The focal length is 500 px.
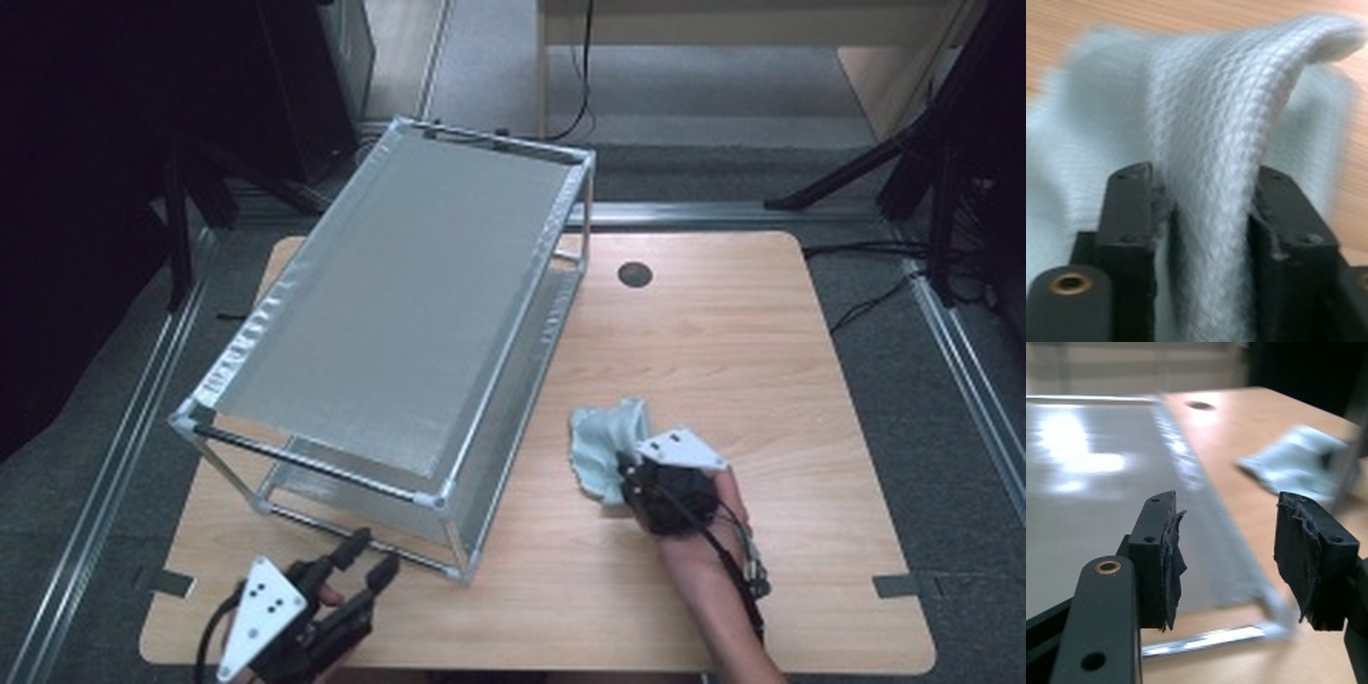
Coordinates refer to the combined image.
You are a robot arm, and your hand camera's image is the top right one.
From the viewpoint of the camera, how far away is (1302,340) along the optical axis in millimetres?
77

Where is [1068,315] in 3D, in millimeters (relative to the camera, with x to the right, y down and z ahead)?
(-16, 18, 61)

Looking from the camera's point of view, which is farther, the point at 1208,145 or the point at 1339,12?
the point at 1339,12

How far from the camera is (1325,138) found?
0.138 m

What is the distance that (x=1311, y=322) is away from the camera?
0.076 metres

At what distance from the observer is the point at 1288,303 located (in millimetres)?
76

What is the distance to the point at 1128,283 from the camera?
0.073 metres

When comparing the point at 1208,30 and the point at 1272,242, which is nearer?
the point at 1272,242

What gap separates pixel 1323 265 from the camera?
0.249ft

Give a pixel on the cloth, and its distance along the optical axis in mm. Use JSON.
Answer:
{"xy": [1210, 134], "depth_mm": 90}

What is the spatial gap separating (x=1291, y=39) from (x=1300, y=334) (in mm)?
50

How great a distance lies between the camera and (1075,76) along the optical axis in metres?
0.143

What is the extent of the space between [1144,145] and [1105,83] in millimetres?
28

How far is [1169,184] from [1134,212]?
15 millimetres

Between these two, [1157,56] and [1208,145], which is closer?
[1208,145]

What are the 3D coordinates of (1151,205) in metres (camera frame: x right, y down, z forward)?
(-0.008, 0.006, 0.088)

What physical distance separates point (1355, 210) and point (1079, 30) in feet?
0.382

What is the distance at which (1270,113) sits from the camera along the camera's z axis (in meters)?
0.090
